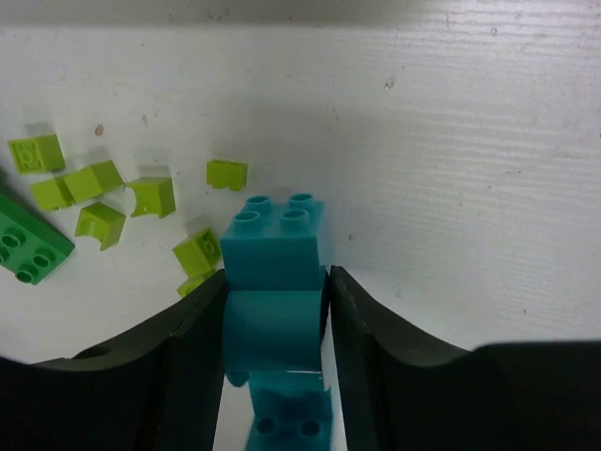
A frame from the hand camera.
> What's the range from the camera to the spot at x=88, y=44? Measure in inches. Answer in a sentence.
The z-distance from the camera to the spot at x=88, y=44 is 6.5 inches.
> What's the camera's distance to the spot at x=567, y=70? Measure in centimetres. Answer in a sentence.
The spot at x=567, y=70 is at a depth of 13.6 centimetres.
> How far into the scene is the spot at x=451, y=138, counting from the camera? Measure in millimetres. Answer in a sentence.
The spot at x=451, y=138 is at a depth of 150 millimetres.
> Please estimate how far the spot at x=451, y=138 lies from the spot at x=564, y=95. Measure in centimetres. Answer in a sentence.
The direct distance between the spot at x=451, y=138 and the spot at x=564, y=95 works out to 4.0 centimetres.
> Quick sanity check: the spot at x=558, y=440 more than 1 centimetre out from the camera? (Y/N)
Y
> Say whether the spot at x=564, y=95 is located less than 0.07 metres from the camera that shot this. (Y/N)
N
